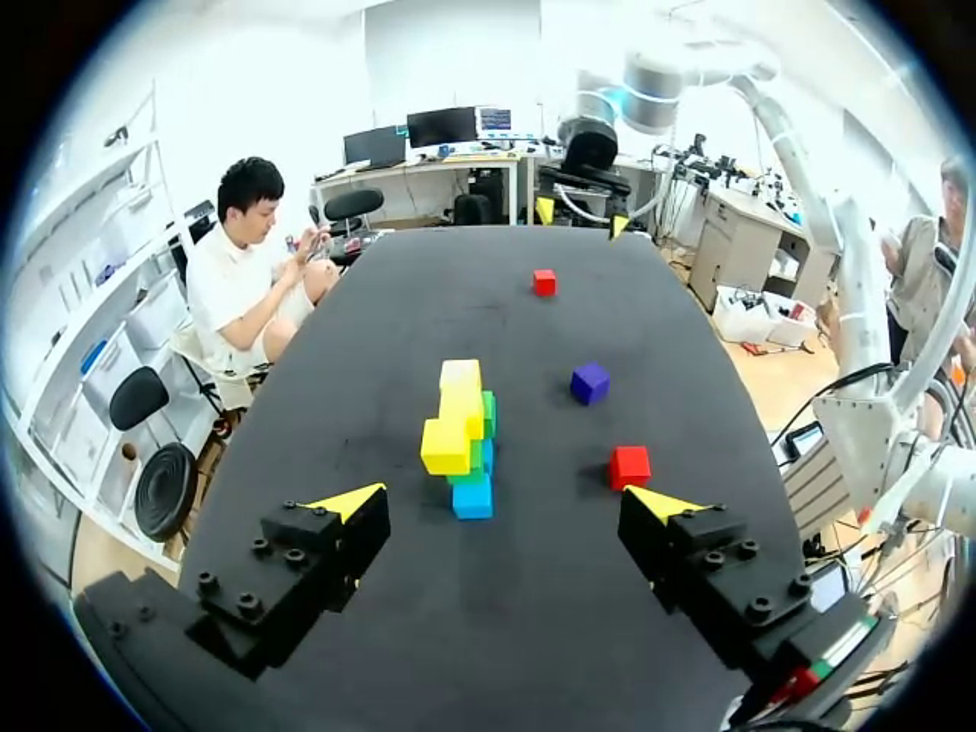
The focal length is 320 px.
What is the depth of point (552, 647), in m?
0.18
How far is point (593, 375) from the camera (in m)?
0.34
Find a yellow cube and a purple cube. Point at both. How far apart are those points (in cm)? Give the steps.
Yellow cube: at (446, 446), depth ≈ 21.2 cm
Purple cube: at (590, 382), depth ≈ 33.1 cm
Difference in the image plane ≈ 13.7 cm
Depth difference = 33.1 − 21.2 = 11.9 cm
Distance = √(difference in the image plane² + depth difference²) = √(13.7² + 11.9²) = 18.1 cm
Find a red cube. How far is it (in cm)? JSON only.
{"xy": [629, 461], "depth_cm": 26.3}
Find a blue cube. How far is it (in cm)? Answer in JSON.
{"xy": [473, 494], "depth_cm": 24.5}
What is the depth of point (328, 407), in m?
0.35
